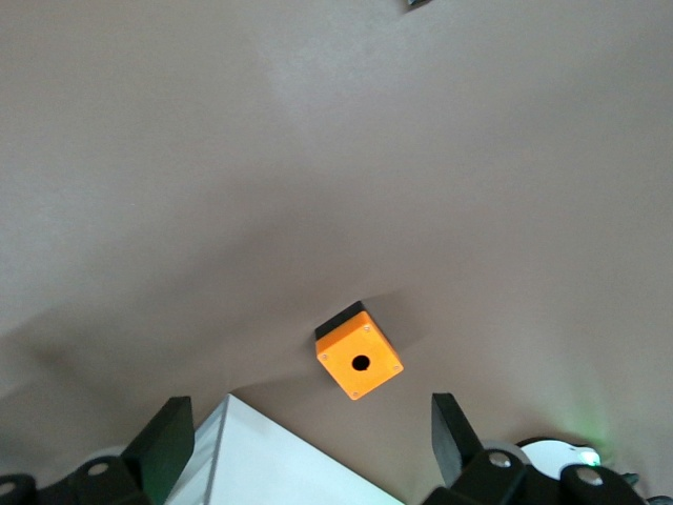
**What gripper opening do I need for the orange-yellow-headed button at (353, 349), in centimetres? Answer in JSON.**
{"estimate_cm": 7.7}

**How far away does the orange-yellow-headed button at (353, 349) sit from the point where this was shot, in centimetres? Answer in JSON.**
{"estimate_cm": 46.3}

